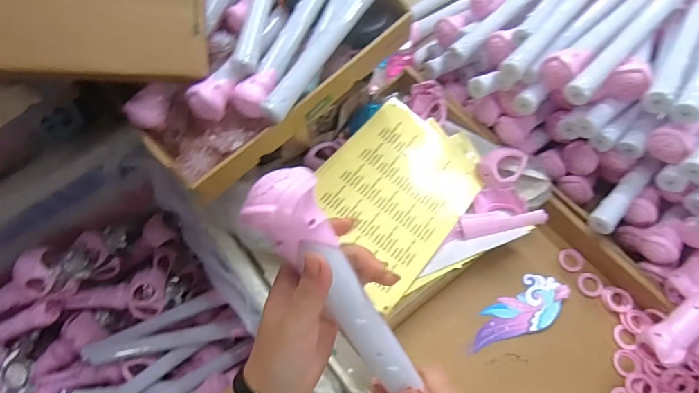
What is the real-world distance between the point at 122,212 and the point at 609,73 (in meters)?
0.910

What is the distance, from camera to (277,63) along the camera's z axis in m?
0.607

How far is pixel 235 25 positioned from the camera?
2.094ft

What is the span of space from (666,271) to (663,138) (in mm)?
194

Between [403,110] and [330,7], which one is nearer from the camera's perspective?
[330,7]

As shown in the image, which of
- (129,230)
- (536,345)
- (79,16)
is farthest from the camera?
(129,230)

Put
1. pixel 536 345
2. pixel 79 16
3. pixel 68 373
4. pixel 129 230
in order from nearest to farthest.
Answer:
1. pixel 79 16
2. pixel 536 345
3. pixel 68 373
4. pixel 129 230

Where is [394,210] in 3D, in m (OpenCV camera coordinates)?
(0.071, 0.022, 0.696)

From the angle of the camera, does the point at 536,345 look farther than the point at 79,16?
Yes

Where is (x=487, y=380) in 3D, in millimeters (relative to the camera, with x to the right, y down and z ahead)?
(195, 259, 629)

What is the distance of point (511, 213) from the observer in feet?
2.250

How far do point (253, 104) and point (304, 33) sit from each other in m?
0.128

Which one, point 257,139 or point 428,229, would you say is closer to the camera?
point 257,139

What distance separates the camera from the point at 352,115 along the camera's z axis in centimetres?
76.4

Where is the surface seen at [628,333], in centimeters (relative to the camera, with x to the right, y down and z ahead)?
(40.4, 19.8, 64.5)

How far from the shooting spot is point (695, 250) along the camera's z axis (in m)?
0.629

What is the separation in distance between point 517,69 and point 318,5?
296mm

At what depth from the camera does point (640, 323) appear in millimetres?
655

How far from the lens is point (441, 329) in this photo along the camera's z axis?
0.651m

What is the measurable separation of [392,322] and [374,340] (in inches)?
12.36

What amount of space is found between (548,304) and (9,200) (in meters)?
0.884

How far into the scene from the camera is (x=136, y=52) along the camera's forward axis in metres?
0.580

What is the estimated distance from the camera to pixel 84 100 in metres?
0.820
